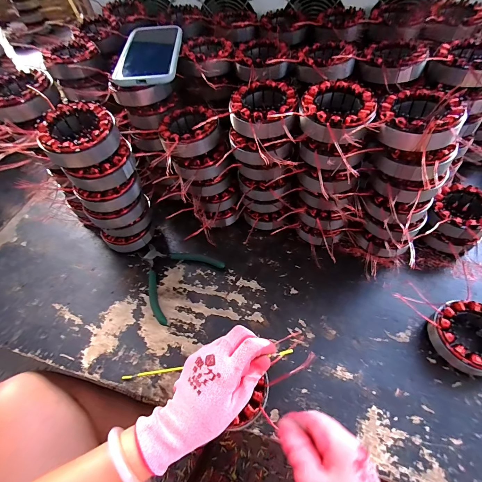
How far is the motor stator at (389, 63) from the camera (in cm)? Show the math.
Opposite edges: (357, 63), (427, 61)
Physical size ≈ 10.0 cm
Apparent size = √((427 - 357)² + (63 - 61)²) = 70 px
Focal length ≈ 270 px
Distance from the camera = focal length × physical size / apparent size = 270 × 10.0 / 70 = 38.6 cm
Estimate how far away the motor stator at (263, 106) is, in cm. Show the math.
Opposite edges: (228, 109), (297, 109)
Physical size ≈ 9.0 cm
Apparent size = 297 - 228 = 69 px
Distance from the camera = focal length × physical size / apparent size = 270 × 9.0 / 69 = 35.2 cm
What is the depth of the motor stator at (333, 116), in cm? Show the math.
Opposite edges: (299, 110), (376, 110)
Physical size ≈ 9.3 cm
Apparent size = 376 - 299 = 77 px
Distance from the camera = focal length × physical size / apparent size = 270 × 9.3 / 77 = 32.6 cm
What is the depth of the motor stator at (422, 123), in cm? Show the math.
Opposite edges: (376, 117), (466, 117)
Physical size ≈ 10.3 cm
Apparent size = 466 - 376 = 90 px
Distance from the camera = focal length × physical size / apparent size = 270 × 10.3 / 90 = 30.9 cm
